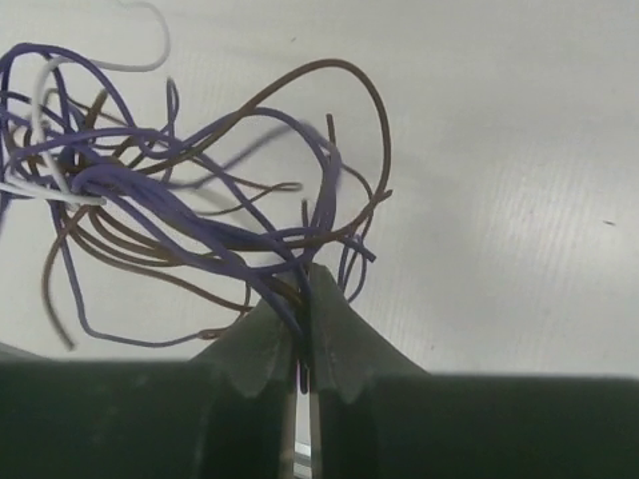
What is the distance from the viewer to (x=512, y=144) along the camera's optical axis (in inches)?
11.64

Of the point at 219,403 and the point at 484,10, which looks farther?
the point at 484,10

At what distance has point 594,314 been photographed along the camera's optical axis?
0.29 metres

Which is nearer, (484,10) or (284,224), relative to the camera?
(484,10)

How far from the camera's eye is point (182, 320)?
0.37 metres

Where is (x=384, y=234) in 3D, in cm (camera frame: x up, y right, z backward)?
(0.4, 4.0, -32.0)

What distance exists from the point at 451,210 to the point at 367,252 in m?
0.06

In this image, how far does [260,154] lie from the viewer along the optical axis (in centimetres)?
33.6

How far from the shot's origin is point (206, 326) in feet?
1.18

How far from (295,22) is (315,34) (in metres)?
0.02

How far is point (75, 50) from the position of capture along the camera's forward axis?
0.36 meters

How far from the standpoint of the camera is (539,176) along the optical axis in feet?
0.96

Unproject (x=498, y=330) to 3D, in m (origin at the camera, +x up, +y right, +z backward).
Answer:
(-0.053, 0.105, -0.309)

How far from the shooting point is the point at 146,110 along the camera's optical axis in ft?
1.16

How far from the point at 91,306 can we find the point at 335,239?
0.642 feet

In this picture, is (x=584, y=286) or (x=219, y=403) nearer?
(x=219, y=403)

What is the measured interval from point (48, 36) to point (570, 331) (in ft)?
1.32

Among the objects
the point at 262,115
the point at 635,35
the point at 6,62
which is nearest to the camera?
the point at 635,35

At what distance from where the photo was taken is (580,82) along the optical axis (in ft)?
0.93

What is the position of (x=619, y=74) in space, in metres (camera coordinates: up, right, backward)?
(0.089, 0.161, -0.278)

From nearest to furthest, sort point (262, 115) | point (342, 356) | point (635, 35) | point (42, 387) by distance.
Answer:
1. point (42, 387)
2. point (342, 356)
3. point (635, 35)
4. point (262, 115)

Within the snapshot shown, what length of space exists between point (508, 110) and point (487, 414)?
29.2 centimetres

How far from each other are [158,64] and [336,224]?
0.544 feet
